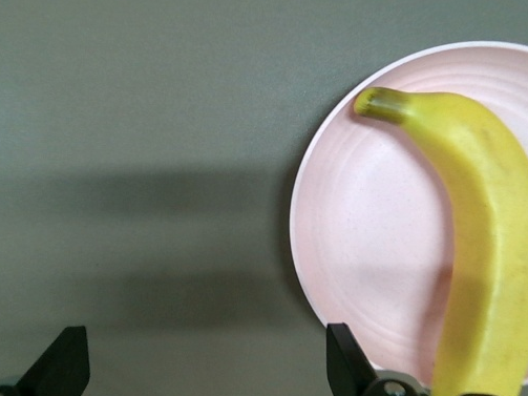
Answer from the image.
Measured at the fingertips, my distance to the banana is 159 mm.
To line up on the pink plate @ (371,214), the camera view shows the gripper should go up.
In this image, the pink plate sits on the gripper's right.
To be level with the pink plate, the gripper must still advance 85 mm.
